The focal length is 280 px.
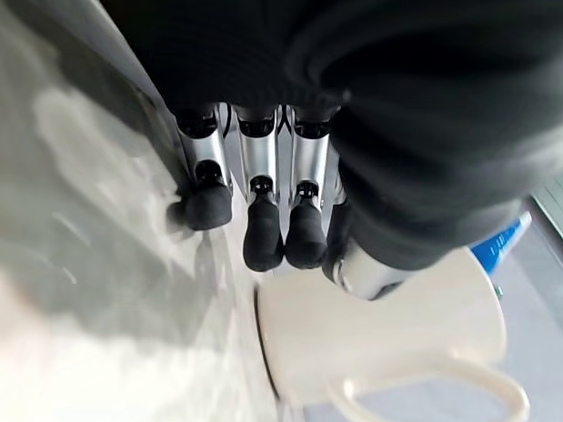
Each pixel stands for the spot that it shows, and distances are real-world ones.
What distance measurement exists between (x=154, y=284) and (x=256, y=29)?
0.242 ft

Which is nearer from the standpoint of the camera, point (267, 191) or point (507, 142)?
point (507, 142)

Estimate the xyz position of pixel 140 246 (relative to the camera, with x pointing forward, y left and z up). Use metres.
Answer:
(0.086, 0.041, -0.011)

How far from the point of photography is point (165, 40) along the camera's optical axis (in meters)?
0.07

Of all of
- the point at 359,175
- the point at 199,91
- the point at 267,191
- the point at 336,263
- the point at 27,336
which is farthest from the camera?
the point at 267,191

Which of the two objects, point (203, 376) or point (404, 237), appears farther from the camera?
point (203, 376)

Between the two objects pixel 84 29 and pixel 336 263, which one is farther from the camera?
pixel 336 263

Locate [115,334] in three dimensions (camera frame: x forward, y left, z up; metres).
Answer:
(0.067, 0.038, -0.029)

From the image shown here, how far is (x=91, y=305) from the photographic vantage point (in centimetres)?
6.2

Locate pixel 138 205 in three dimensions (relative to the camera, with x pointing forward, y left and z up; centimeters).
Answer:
(9.1, 4.4, 0.2)

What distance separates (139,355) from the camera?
2.90 inches

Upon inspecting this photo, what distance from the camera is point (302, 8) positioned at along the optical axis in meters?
0.05

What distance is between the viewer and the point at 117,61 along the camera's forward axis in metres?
0.10

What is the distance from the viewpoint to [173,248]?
0.349 ft

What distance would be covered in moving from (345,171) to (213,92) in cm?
4.7

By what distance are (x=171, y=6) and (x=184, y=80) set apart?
0.02 meters

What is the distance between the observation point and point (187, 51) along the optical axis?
0.248 ft

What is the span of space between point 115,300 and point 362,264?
7.2 cm

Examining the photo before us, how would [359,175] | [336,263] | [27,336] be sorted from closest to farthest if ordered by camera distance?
[27,336], [359,175], [336,263]

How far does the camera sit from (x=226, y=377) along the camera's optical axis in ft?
0.42

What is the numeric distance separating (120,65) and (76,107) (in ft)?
0.11

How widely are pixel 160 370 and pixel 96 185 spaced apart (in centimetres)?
5.3

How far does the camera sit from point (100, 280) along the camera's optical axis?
0.219 feet
